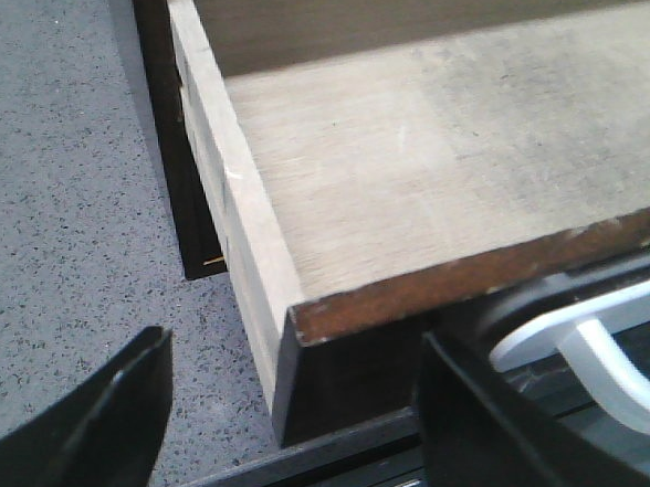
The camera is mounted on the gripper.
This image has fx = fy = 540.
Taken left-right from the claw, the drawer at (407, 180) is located 49 mm right.
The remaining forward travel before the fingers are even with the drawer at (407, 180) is 125 mm.
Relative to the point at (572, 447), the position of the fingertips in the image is higher.
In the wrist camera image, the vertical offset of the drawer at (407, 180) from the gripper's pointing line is 3 mm up.
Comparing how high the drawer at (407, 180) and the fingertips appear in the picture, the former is higher.
